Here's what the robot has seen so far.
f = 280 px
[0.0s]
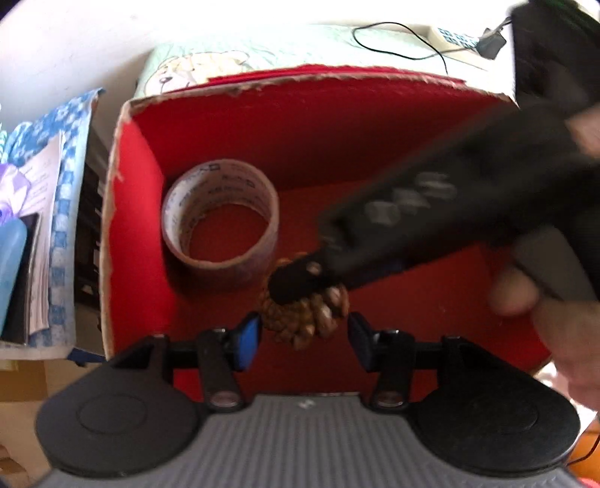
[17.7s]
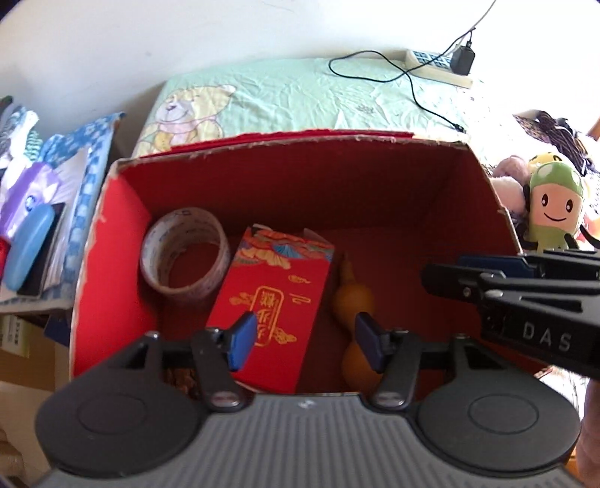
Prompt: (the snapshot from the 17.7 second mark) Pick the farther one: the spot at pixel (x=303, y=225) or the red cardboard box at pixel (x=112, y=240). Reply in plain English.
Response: For the spot at pixel (x=303, y=225) versus the red cardboard box at pixel (x=112, y=240), the deeper object is the spot at pixel (x=303, y=225).

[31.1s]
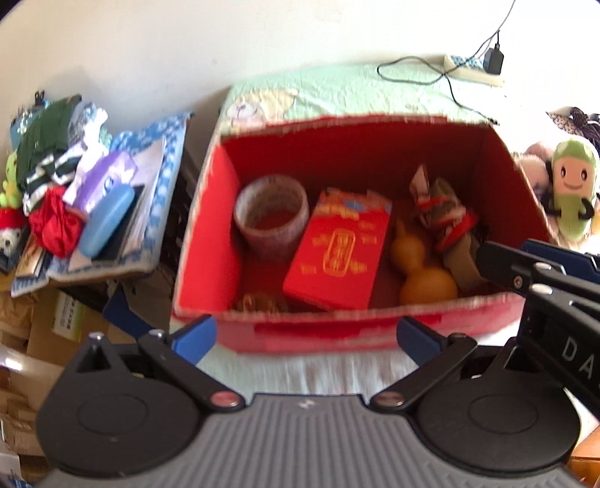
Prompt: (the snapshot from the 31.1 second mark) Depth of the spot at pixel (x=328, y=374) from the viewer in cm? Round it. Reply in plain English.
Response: From where the picture was taken, the spot at pixel (x=328, y=374) is about 23 cm away.

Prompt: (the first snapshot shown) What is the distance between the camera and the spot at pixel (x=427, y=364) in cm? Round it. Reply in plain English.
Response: The distance between the lens and the spot at pixel (x=427, y=364) is 9 cm.

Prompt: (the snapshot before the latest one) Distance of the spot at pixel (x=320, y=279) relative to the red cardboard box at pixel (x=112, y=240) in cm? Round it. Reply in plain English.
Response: The Euclidean distance from the red cardboard box at pixel (x=112, y=240) to the spot at pixel (x=320, y=279) measures 17 cm.

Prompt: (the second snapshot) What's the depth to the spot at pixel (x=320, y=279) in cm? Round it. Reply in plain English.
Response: Seen from the camera, the spot at pixel (x=320, y=279) lies at a depth of 23 cm.

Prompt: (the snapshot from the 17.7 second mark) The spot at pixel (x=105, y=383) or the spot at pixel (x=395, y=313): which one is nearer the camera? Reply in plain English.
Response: Measured from the camera, the closer of the spot at pixel (x=105, y=383) and the spot at pixel (x=395, y=313) is the spot at pixel (x=105, y=383).

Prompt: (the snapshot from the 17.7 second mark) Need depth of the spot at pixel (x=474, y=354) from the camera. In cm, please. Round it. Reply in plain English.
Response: Relative to the camera, the spot at pixel (x=474, y=354) sits at a depth of 8 cm.

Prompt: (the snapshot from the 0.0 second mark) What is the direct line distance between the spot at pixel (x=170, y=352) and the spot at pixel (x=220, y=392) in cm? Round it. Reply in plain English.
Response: A straight line from the spot at pixel (x=170, y=352) to the spot at pixel (x=220, y=392) would be 3 cm long.

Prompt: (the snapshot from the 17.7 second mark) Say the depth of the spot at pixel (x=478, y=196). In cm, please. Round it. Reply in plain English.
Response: Relative to the camera, the spot at pixel (x=478, y=196) sits at a depth of 19 cm.

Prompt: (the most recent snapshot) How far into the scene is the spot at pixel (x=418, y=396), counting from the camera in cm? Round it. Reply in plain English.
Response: The photo places the spot at pixel (x=418, y=396) at a depth of 6 cm.

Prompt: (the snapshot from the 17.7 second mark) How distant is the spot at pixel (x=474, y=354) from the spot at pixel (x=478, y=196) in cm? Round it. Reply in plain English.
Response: In the real scene, the spot at pixel (x=478, y=196) and the spot at pixel (x=474, y=354) are separated by 16 cm, point to point.

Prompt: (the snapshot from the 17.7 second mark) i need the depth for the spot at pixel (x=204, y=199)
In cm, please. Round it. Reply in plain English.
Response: The distance from the camera to the spot at pixel (x=204, y=199) is 23 cm.

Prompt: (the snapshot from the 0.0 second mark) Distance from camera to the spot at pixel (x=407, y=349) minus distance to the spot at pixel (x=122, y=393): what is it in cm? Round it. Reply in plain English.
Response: The spot at pixel (x=407, y=349) is farther from the camera than the spot at pixel (x=122, y=393) by 3 cm.

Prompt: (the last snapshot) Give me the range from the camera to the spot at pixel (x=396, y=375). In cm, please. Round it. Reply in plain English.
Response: The photo places the spot at pixel (x=396, y=375) at a depth of 22 cm.

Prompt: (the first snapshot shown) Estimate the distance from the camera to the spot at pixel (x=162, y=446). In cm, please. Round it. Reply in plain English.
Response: From the lens, the spot at pixel (x=162, y=446) is about 4 cm away.

